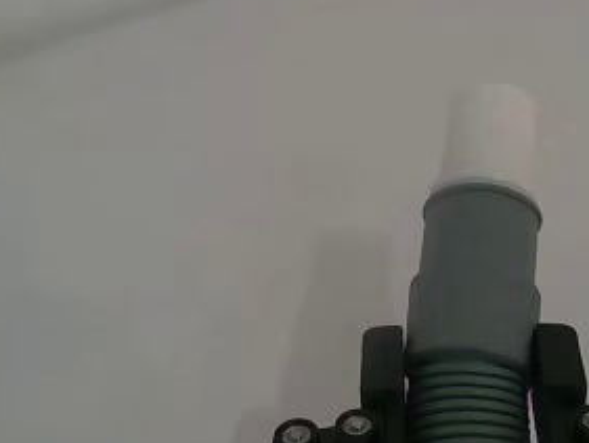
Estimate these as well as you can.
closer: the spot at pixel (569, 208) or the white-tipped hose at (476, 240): the white-tipped hose at (476, 240)
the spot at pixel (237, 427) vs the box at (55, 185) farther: not in frame
